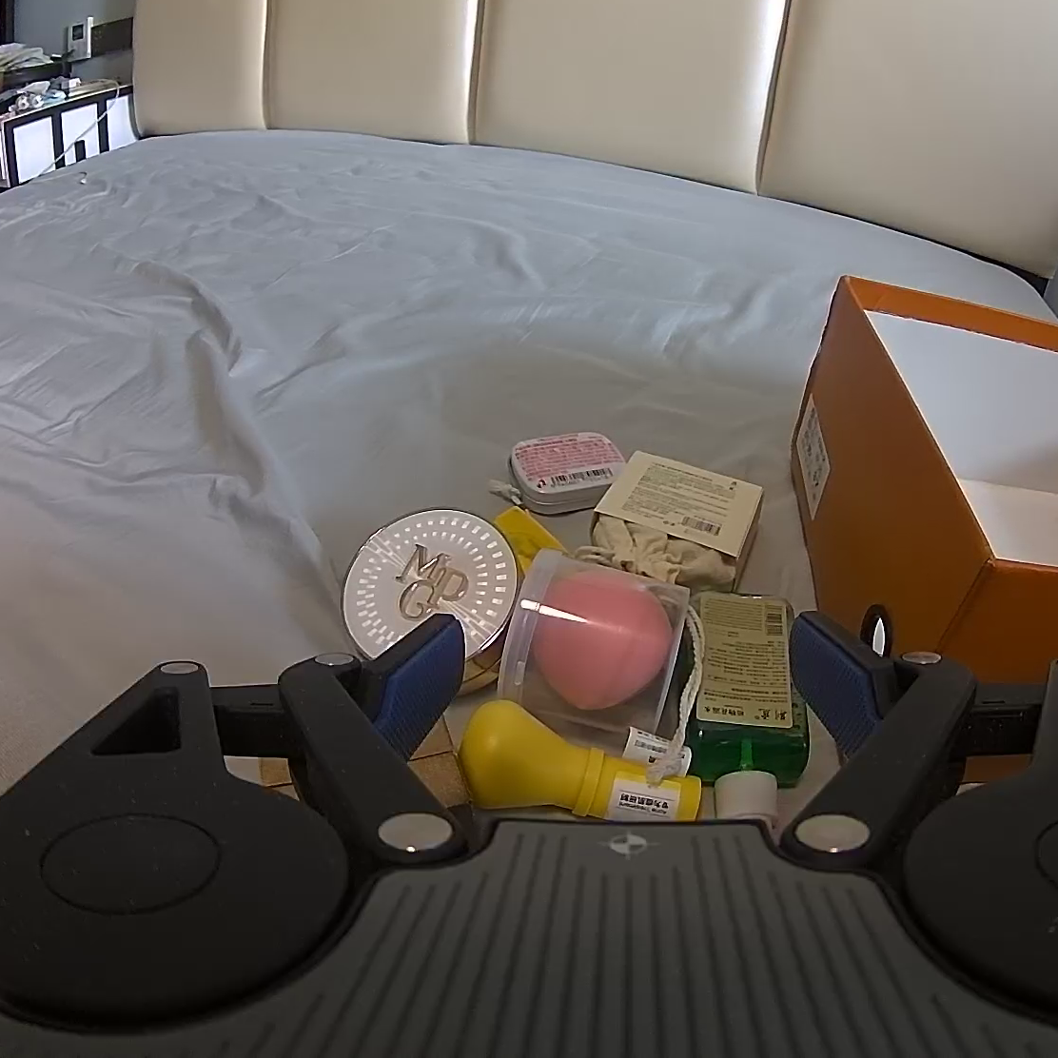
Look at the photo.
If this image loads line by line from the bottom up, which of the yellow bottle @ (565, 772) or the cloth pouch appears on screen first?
The yellow bottle
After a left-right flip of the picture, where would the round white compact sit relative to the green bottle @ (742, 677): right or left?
Right
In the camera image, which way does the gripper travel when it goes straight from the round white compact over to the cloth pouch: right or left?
Right
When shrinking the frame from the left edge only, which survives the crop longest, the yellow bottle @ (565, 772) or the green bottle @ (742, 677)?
The green bottle
